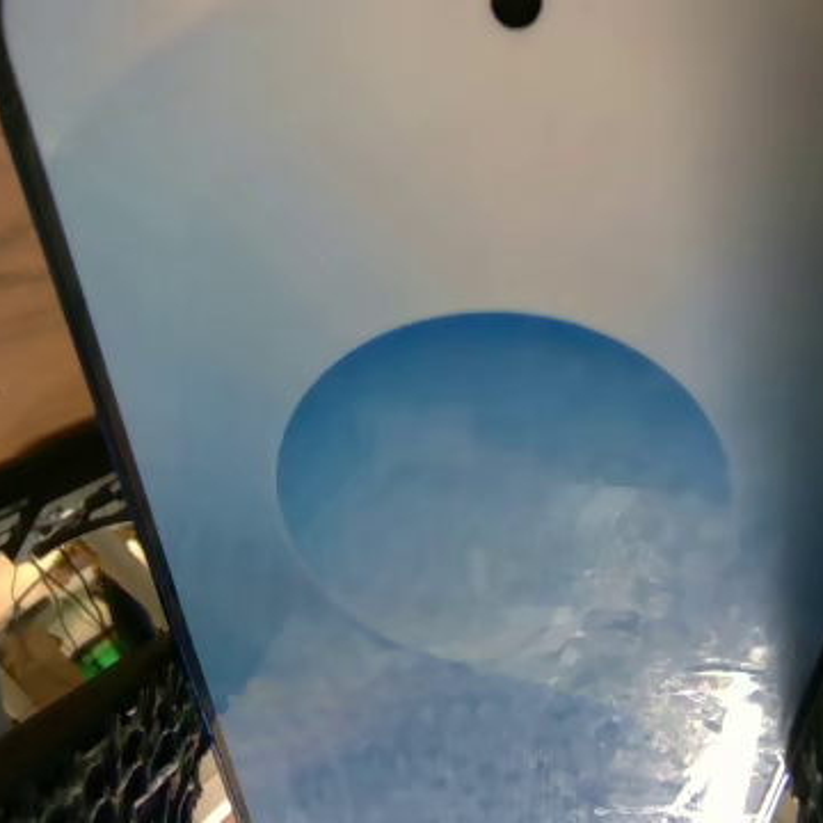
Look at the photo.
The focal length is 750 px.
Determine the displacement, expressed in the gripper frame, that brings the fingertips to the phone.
Right 0 centimeters, up 6 centimeters, back 1 centimeter.
